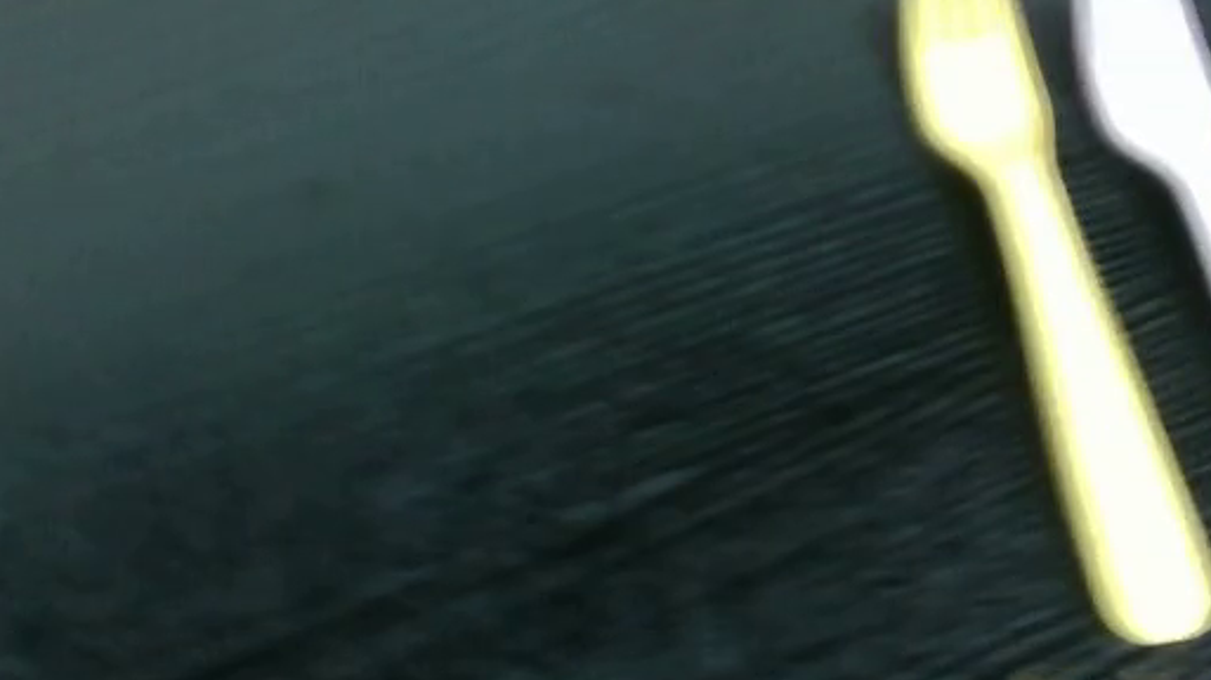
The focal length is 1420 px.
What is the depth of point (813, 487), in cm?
31.2
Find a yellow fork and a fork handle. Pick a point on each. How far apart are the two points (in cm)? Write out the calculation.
Yellow fork: pixel (976, 88), depth ≈ 34.1 cm
Fork handle: pixel (1134, 518), depth ≈ 31.6 cm
Difference in the image plane ≈ 10.4 cm
Depth difference = 34.1 - 31.6 = 2.5 cm
Distance = √(difference in the image plane² + depth difference²) = √(10.4² + 2.5²) = 10.7 cm
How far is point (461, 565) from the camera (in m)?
0.297
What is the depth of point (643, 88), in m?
0.329
